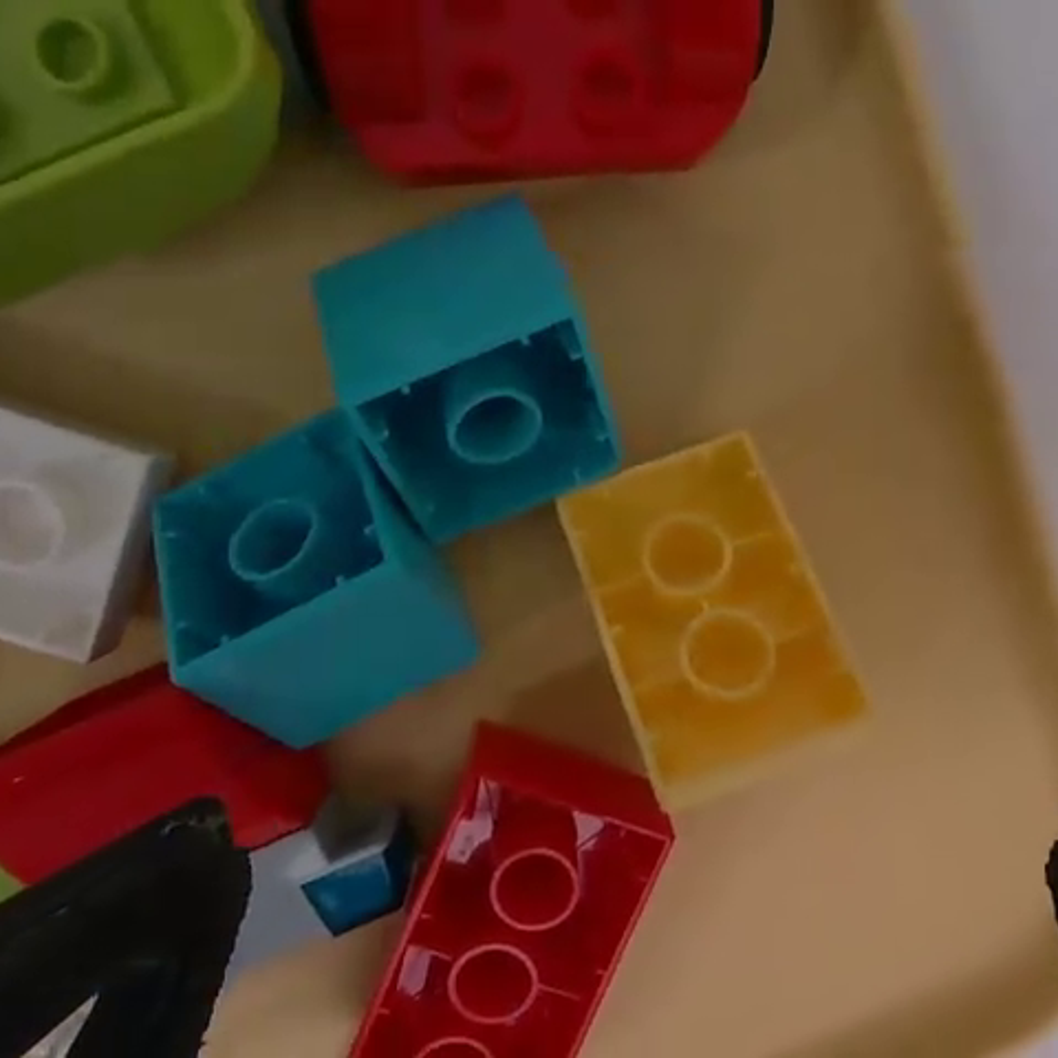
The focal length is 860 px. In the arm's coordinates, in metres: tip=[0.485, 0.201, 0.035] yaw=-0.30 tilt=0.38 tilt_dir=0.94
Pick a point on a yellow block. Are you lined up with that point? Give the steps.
Yellow block: at (715, 629)
Going straight down, the gripper lands at: (604, 710)
Error right in the image ≈ 0.014 m
Error up in the image ≈ 0.018 m
Image right, in the arm's axes = (cos(yaw), sin(yaw)) = (cos(-0.30), sin(-0.30)) = (0.955, -0.296)
Image up, in the arm's axes = (-sin(yaw), cos(yaw)) = (0.296, 0.955)
Move = error right × image right + error up × image up = 0.014 × (0.955, -0.296) + 0.018 × (0.296, 0.955) = (0.019, 0.013) m
New position = tip + move = (0.485, 0.201) + (0.019, 0.013) = (0.504, 0.214) m
Length of the move = √(0.019² + 0.013²) = 0.023 m
Lined up (within 0.02 m)? 0.023 ≥ 0.02, so no
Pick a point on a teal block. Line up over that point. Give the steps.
Teal block: at (448, 309)
Going straight down, the gripper lands at: (604, 710)
Error right in the image ≈ -0.021 m
Error up in the image ≈ 0.062 m
Image right, in the arm's axes = (cos(yaw), sin(yaw)) = (cos(-0.30), sin(-0.30)) = (0.955, -0.296)
Image up, in the arm's axes = (-sin(yaw), cos(yaw)) = (0.296, 0.955)
Move = error right × image right + error up × image up = -0.021 × (0.955, -0.296) + 0.062 × (0.296, 0.955) = (-0.002, 0.065) m
New position = tip + move = (0.485, 0.201) + (-0.002, 0.065) = (0.483, 0.266) m
Length of the move = √((-0.002)² + 0.065²) = 0.065 m
Lined up before moving (within 0.02 m)? 0.065 ≥ 0.02, so no
